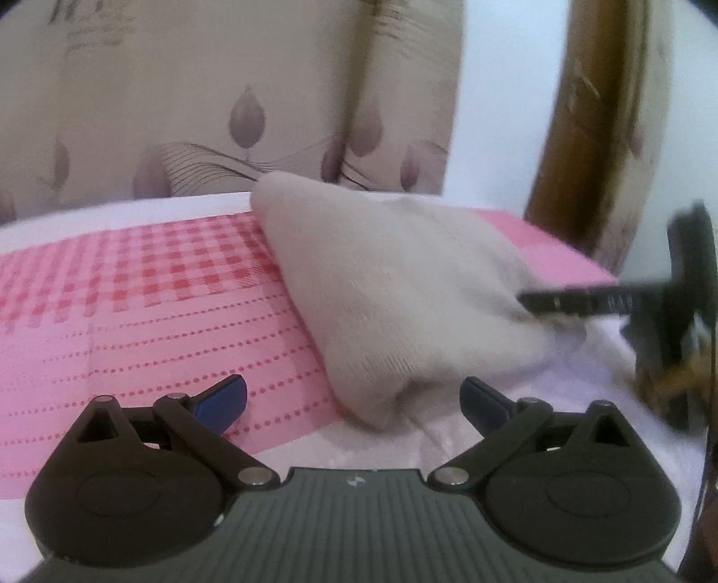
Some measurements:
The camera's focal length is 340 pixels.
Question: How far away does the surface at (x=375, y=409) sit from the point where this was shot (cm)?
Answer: 14.7 cm

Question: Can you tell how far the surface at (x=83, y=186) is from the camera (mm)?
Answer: 301 mm

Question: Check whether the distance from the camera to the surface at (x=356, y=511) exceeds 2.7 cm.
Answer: yes

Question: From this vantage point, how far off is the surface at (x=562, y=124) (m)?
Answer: 0.742 m

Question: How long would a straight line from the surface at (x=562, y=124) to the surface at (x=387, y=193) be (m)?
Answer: 0.660 m

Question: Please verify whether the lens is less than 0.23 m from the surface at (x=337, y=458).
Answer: yes

